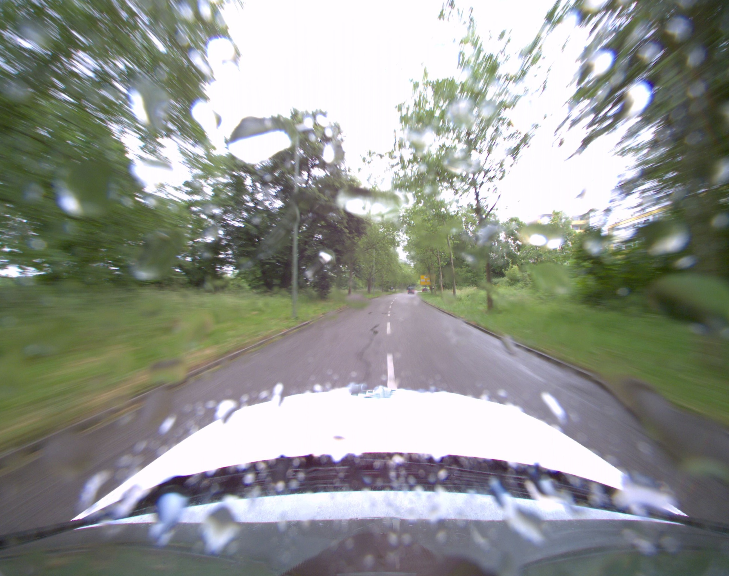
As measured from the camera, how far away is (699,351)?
4372 mm

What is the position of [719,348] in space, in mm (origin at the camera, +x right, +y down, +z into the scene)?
(6227, 1091, 4850)

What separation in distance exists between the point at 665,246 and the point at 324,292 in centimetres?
2490

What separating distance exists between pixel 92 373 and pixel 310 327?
663 cm

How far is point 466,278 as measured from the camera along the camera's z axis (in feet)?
122

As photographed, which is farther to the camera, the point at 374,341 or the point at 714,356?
the point at 374,341

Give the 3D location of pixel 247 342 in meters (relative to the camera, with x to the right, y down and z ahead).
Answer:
(-3.17, 1.44, 7.10)

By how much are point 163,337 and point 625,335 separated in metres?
11.2

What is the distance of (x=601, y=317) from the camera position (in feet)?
27.5

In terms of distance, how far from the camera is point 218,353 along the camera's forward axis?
5922 mm

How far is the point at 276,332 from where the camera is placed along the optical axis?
8810 mm

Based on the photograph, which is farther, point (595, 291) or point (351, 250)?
point (351, 250)

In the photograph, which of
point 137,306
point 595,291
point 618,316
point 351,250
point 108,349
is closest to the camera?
point 108,349

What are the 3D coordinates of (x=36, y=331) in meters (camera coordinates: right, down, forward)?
(-6.34, 0.85, 5.19)

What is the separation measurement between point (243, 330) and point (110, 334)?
287 centimetres

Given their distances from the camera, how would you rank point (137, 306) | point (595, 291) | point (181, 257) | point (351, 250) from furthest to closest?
point (181, 257)
point (351, 250)
point (595, 291)
point (137, 306)

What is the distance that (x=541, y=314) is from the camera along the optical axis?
38.7 ft

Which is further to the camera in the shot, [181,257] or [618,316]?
[181,257]

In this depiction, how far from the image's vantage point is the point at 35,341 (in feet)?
16.3

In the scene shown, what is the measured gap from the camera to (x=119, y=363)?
14.8 feet

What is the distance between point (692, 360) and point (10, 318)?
1314 centimetres

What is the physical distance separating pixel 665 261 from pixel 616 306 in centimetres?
397

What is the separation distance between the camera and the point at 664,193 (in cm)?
743
